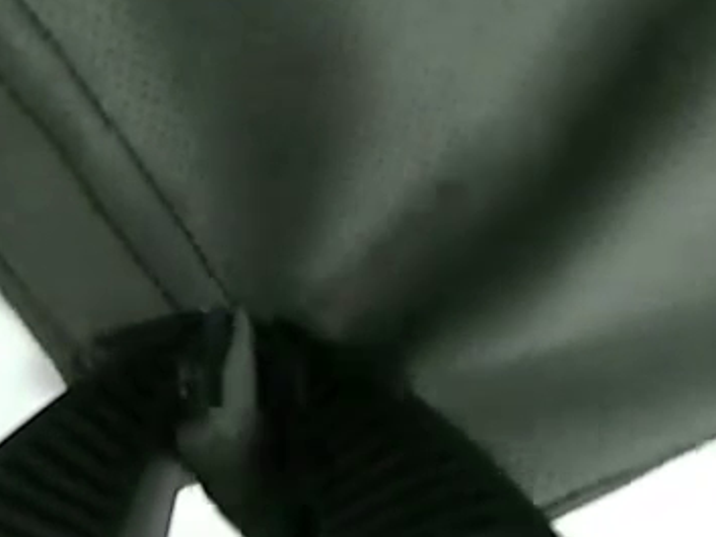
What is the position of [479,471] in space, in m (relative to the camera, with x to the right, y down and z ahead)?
(0.012, 0.021, 0.097)

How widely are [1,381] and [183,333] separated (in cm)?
3.0

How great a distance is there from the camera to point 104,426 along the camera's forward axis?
10.2cm

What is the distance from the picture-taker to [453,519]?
9.1cm

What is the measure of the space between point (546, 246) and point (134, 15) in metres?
0.064

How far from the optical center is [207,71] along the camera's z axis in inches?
4.23

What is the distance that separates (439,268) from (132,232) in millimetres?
43

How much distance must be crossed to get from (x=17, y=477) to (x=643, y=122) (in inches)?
3.44

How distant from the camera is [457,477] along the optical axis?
97mm

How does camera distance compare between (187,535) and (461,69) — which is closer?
(461,69)

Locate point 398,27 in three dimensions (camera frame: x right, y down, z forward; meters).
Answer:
(0.005, -0.029, 0.110)

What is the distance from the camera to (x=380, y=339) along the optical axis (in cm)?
13.4

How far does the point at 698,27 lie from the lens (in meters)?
0.116

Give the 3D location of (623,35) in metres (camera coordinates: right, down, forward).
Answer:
(0.033, -0.029, 0.116)

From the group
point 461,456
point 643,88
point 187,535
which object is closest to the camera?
point 461,456

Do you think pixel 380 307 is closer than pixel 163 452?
No

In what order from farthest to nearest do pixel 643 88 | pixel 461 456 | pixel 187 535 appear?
pixel 187 535 > pixel 643 88 > pixel 461 456

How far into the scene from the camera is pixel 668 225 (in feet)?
0.433

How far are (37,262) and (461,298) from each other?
0.059 metres

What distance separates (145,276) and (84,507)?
0.038m

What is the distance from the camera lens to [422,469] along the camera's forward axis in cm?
9.8

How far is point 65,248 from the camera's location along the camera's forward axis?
0.380 ft

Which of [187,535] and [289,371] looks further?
[187,535]
